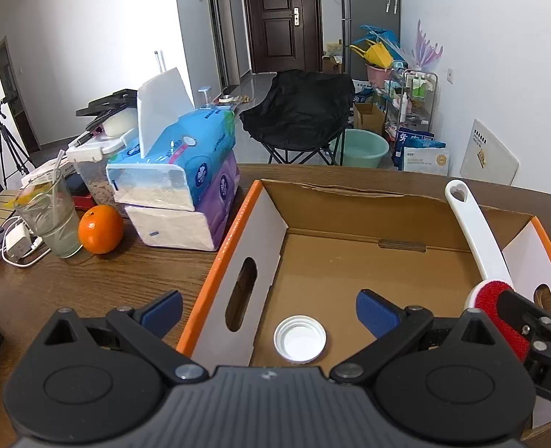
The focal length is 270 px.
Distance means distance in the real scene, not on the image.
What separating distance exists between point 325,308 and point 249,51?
461.0cm

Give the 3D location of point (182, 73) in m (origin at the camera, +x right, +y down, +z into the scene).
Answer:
(-0.866, -1.409, 2.165)

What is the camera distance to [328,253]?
11.27 inches

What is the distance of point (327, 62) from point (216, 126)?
4036 mm

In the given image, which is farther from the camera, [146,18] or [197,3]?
[197,3]

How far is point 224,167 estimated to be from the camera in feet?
1.06

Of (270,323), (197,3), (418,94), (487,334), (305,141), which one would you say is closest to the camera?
(487,334)

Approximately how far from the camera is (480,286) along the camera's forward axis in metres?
0.18

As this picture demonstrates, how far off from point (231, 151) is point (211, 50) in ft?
9.82

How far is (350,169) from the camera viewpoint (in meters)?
0.40

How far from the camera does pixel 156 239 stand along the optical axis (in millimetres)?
299

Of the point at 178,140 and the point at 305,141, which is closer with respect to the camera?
the point at 178,140

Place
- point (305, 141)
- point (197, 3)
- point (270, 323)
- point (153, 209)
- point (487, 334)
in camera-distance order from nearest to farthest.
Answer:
1. point (487, 334)
2. point (270, 323)
3. point (153, 209)
4. point (305, 141)
5. point (197, 3)

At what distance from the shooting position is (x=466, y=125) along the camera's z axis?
1.13m

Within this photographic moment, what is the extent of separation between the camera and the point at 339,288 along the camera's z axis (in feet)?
0.84

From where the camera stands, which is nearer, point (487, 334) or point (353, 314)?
point (487, 334)

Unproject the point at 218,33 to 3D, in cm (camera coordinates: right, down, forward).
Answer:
(-69.0, -233.4, 270.6)

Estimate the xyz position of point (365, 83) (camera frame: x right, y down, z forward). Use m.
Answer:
(0.884, -1.365, 2.307)

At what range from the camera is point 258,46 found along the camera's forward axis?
12.316 feet

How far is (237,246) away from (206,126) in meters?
0.14

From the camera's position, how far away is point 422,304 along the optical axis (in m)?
0.23

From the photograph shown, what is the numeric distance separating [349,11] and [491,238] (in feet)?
9.01

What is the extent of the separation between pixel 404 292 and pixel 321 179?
20.5cm
